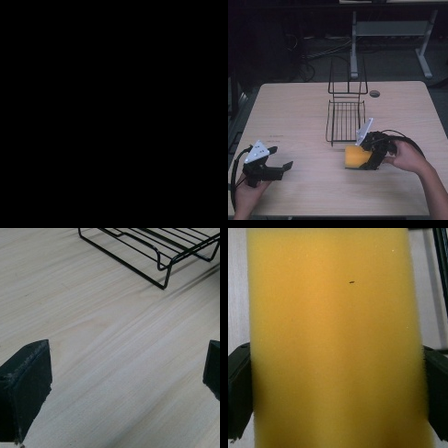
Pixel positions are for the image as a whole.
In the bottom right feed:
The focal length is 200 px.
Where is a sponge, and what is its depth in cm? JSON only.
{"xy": [334, 338], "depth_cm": 6.7}
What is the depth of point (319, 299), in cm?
6.7
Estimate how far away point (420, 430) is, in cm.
7.3
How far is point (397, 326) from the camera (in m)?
0.070
